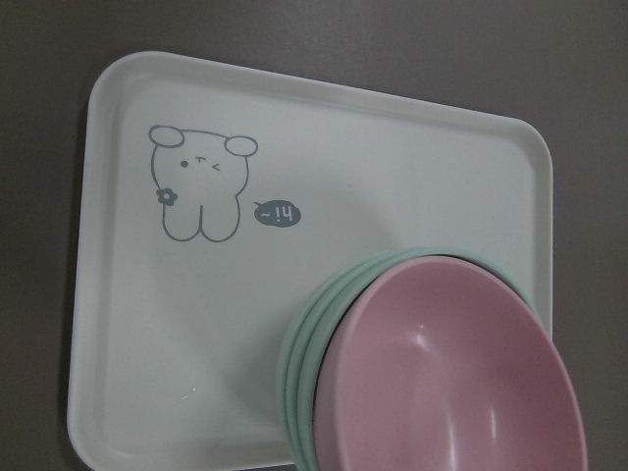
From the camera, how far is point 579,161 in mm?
360

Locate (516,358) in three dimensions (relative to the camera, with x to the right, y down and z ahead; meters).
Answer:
(0.111, 0.066, 0.250)

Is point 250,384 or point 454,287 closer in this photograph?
point 454,287

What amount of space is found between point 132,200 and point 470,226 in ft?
0.720

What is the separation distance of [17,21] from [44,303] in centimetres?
14.3

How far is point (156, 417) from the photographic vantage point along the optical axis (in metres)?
0.242

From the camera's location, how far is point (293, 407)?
21.2cm

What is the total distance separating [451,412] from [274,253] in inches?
5.33

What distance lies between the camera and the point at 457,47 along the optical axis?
32.4 cm

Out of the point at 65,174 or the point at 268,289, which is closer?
the point at 65,174

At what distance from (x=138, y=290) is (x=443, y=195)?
202 mm

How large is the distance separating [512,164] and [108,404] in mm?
305

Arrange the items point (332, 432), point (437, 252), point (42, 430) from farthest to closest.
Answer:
point (437, 252)
point (42, 430)
point (332, 432)

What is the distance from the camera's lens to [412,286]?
0.231 metres

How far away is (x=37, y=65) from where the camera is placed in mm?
231

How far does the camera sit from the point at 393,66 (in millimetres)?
304

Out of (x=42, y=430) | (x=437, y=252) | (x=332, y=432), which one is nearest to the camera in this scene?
(x=332, y=432)

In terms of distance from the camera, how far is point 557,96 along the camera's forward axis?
0.355 m

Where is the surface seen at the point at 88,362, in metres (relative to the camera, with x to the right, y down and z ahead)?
(-0.113, 0.063, 0.229)

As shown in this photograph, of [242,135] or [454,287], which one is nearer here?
[454,287]

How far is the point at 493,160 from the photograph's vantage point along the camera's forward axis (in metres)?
0.329

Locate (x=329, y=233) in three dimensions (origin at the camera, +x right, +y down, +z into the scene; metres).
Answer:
(0.009, -0.003, 0.282)
